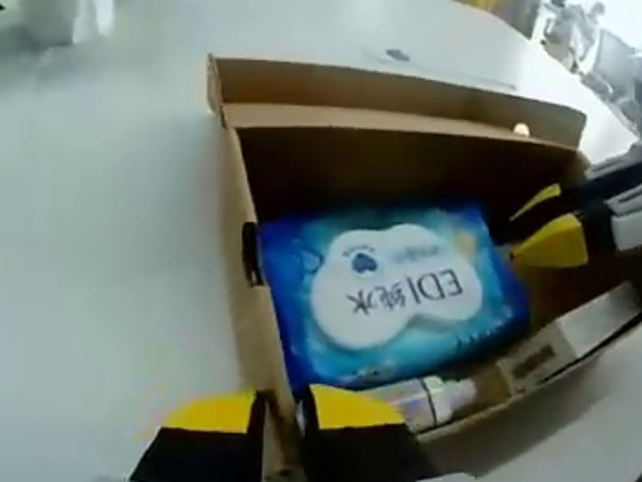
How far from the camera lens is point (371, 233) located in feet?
0.771

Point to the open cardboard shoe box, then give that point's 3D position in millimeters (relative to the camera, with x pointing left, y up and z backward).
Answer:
(408, 140), at (-53, 59, -221)

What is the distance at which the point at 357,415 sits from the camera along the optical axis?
0.311 ft

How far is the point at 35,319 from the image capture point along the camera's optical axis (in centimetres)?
17.6

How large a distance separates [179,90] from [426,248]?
11.16 inches

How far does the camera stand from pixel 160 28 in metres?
0.441

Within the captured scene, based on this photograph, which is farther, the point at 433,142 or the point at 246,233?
the point at 433,142

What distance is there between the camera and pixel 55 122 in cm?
27.9

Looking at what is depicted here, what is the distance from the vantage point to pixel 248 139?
0.188 meters

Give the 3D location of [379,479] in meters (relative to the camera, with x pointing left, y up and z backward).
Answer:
(-0.013, -0.049, -0.067)

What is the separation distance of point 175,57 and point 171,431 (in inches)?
16.81

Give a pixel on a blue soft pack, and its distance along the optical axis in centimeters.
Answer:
(399, 295), 21.3 centimeters

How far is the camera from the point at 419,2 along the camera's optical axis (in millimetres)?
849

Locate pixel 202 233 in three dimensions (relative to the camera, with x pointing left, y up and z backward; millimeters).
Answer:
(78, 4, -245)

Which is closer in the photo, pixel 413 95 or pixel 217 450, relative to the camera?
pixel 217 450

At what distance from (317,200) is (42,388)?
19.5cm

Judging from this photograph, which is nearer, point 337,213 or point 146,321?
point 146,321

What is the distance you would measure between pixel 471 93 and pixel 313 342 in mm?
349

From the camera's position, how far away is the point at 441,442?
0.629ft

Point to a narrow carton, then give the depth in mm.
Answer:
(562, 350), 180 mm
